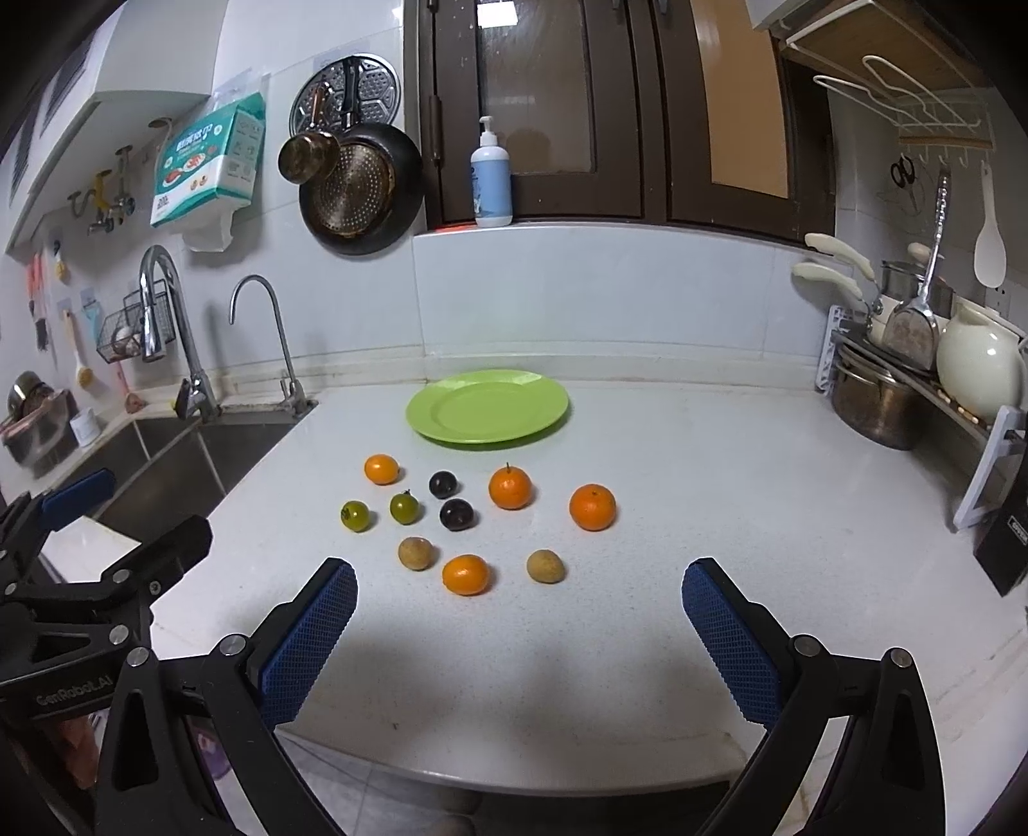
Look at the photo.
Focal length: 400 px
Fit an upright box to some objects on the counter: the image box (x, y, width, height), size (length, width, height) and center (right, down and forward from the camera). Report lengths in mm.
dark purple grape: [439, 498, 36, 34]; [28, 15, 25]; [-50, 89, 339] mm

